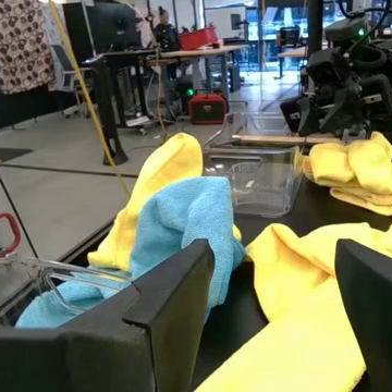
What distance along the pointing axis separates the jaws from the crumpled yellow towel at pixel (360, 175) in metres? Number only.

0.391

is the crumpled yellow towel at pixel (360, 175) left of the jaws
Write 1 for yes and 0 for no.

0

